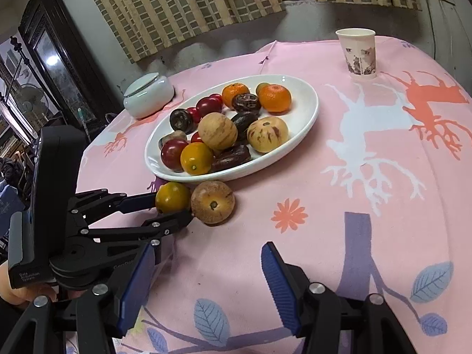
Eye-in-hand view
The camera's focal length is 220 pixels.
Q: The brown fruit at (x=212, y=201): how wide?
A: about 41mm
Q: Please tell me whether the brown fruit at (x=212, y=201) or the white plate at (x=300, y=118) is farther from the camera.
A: the white plate
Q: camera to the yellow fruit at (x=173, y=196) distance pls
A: about 211mm
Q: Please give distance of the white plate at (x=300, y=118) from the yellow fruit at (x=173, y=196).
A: about 185mm
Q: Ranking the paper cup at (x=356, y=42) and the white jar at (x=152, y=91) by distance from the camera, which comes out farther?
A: the white jar
